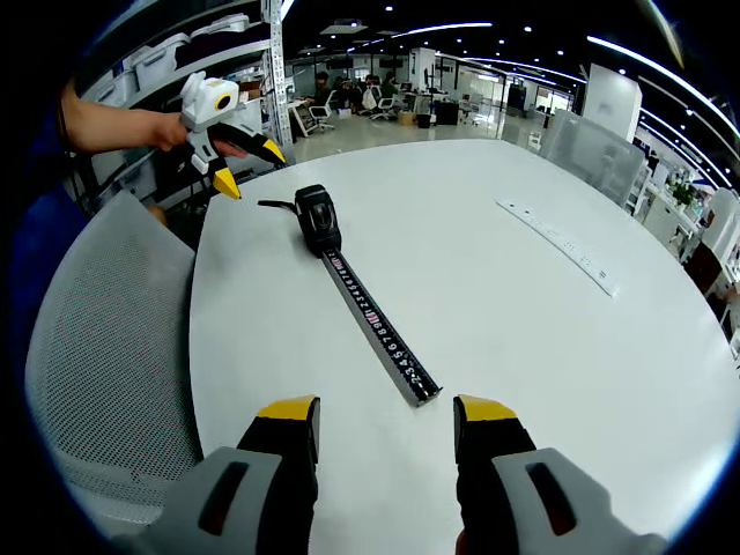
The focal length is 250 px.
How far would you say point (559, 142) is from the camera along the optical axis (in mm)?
696

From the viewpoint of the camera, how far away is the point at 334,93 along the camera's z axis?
404.4cm

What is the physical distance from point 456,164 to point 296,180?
1.362ft

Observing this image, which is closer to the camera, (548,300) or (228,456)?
(228,456)

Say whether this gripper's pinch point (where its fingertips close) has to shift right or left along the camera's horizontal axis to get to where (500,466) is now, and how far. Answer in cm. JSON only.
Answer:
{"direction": "right", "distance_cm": 3.2}

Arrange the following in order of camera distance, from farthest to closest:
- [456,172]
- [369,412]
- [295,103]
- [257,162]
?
[295,103]
[257,162]
[456,172]
[369,412]

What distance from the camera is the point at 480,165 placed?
1.936 feet

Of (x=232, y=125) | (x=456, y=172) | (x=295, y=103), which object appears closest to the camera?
(x=232, y=125)

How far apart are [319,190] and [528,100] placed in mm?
6657

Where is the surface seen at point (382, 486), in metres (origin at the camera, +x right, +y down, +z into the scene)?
(0.002, 0.165, 0.149)

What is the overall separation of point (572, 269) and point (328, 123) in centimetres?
545.0

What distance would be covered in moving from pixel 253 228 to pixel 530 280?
0.459 metres

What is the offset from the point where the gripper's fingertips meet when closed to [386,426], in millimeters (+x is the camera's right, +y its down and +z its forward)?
(2, 62, 61)

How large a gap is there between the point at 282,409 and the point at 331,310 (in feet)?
0.610

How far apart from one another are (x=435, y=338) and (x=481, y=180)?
44.5 cm

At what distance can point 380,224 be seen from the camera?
38.2cm

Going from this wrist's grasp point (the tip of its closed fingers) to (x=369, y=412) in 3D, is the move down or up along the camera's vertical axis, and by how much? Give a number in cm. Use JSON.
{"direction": "down", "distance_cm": 5.2}

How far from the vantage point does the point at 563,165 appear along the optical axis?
2.345 ft

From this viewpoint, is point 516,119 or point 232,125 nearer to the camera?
point 232,125

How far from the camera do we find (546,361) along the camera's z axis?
0.215m

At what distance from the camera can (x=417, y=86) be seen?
4.151 metres

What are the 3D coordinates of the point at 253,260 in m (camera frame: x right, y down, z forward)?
(-0.189, -0.034, 0.335)

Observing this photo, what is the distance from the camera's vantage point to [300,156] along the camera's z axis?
3.041m

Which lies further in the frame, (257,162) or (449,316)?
(257,162)

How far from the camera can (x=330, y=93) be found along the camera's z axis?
11.844 ft

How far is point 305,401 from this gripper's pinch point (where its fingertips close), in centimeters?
4.8

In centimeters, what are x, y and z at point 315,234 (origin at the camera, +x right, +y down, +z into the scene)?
(-8.5, -6.4, 31.0)
